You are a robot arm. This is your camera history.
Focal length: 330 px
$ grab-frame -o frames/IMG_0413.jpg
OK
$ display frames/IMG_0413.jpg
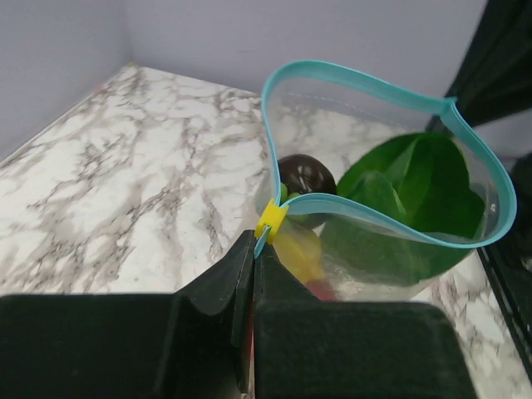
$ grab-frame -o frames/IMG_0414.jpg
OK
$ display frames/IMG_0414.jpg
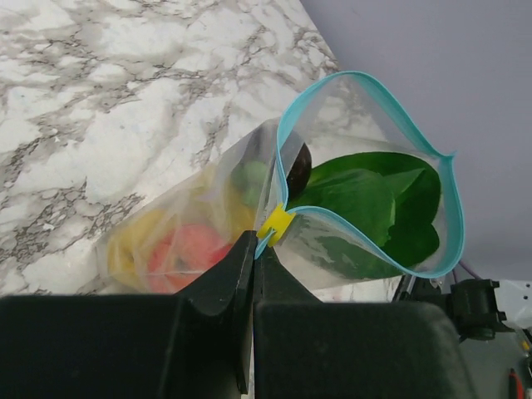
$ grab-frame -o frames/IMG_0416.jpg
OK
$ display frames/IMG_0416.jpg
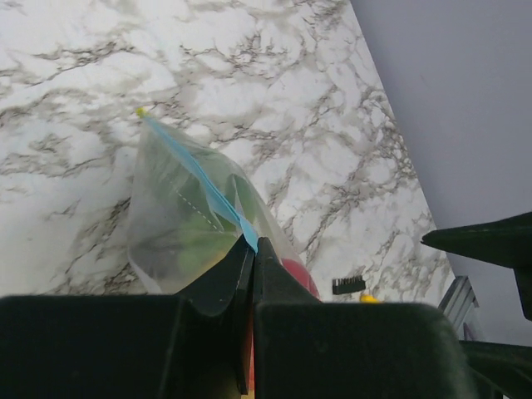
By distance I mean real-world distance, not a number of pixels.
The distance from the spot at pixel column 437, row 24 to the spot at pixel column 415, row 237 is 42.9 centimeters.
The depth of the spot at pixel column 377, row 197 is 63.1 centimeters.
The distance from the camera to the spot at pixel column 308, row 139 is 53.2 centimeters.
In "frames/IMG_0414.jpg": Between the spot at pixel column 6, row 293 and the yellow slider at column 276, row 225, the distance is 25.3 centimeters.
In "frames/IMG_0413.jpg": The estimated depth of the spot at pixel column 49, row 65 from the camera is 51.7 centimeters.
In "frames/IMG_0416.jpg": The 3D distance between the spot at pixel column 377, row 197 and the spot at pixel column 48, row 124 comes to 53.6 centimeters.
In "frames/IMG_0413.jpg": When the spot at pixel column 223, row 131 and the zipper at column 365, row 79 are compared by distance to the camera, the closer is the zipper at column 365, row 79.
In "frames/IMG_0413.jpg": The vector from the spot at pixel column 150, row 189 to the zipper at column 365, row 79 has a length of 34.7 centimeters.
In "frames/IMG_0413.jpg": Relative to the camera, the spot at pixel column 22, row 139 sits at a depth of 49.4 centimeters.
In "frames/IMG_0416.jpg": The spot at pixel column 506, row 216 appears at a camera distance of 68.7 centimeters.
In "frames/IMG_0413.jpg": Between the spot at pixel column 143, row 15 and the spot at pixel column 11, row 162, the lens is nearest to the spot at pixel column 11, row 162.
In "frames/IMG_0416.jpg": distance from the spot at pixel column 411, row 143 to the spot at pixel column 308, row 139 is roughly 35.1 centimeters
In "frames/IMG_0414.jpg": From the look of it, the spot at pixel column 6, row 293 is 25.3 centimeters from the camera.
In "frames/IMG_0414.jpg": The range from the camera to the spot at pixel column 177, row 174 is 37.9 centimeters.
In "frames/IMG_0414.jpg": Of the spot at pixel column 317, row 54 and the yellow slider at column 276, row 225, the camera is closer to the yellow slider at column 276, row 225.
